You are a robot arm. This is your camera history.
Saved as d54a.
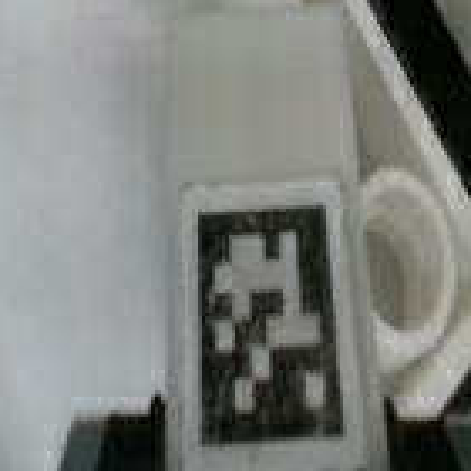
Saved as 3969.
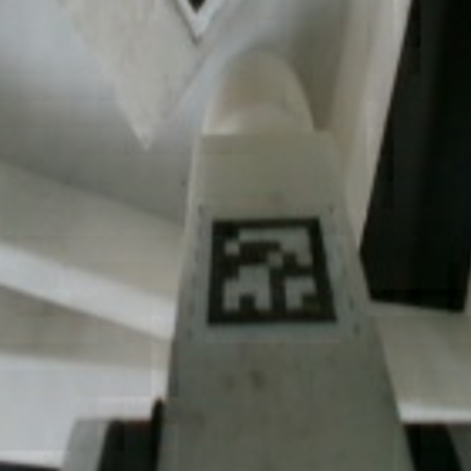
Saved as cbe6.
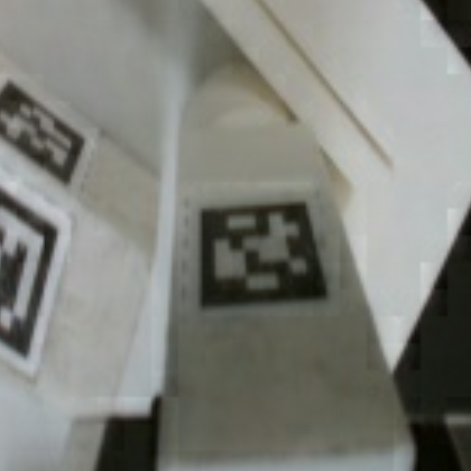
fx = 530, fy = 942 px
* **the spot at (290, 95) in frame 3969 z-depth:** 132 mm
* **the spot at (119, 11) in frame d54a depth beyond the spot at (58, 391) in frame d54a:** 28 mm
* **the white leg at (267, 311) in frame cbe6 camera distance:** 75 mm
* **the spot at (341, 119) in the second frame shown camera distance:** 148 mm
